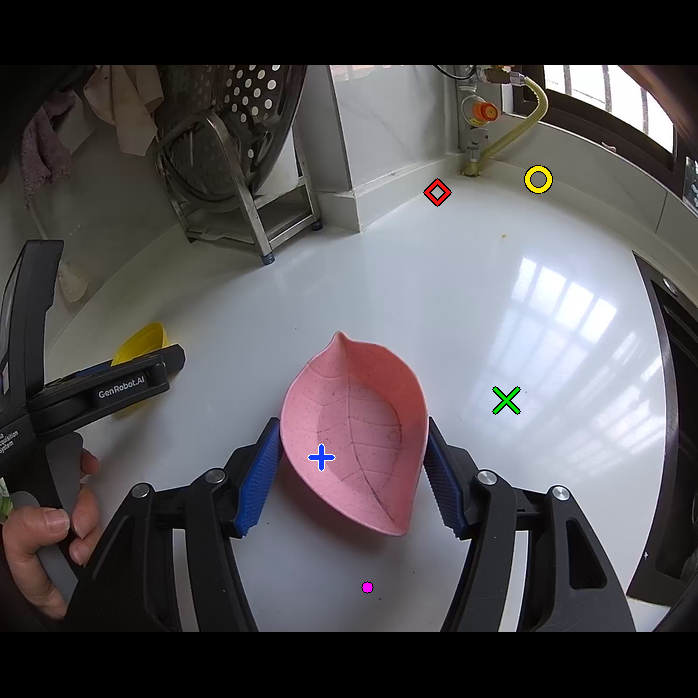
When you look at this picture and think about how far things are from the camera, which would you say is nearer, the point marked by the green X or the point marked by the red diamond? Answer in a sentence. The point marked by the green X is nearer.
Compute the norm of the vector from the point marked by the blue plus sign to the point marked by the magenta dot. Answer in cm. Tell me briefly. Approximately 6.5 cm.
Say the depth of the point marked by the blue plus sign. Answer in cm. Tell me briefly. Approximately 11.5 cm.
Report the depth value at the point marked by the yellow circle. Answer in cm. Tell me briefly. 28.3 cm, roughly.
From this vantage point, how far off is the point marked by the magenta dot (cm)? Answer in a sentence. I'd estimate 8.5 cm.
